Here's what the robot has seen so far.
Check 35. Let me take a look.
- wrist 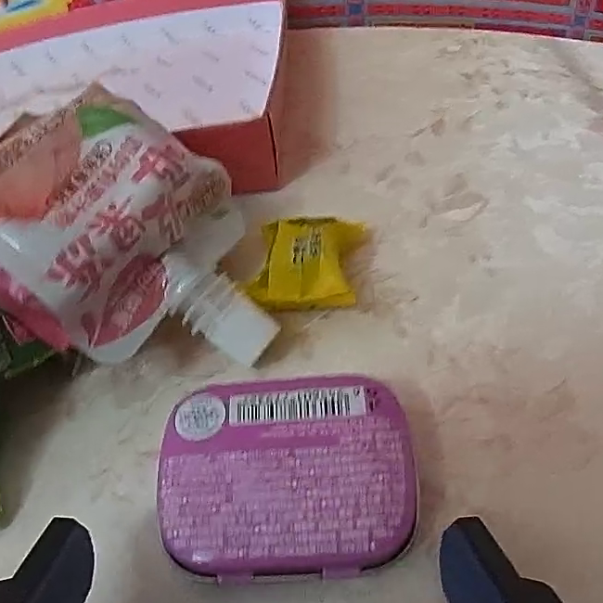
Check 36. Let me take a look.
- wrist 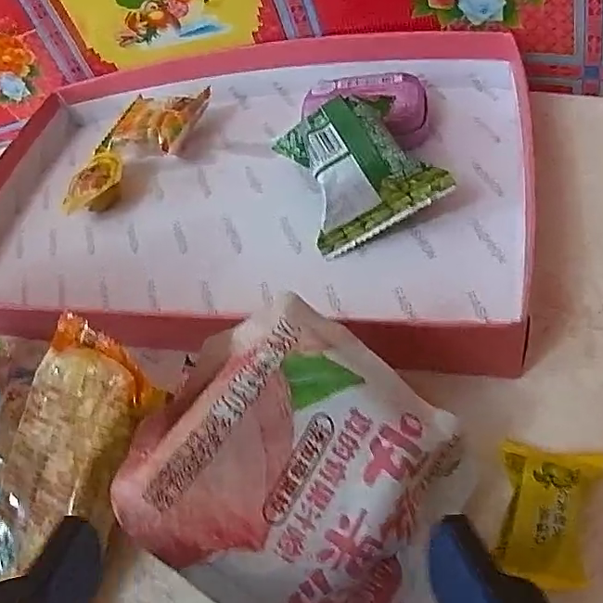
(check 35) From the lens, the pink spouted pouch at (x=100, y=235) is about 13 cm away.
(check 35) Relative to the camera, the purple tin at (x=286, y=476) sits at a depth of 12 cm.
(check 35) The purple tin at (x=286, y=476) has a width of 6 cm.
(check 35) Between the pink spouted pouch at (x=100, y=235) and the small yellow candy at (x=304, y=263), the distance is 6 cm.
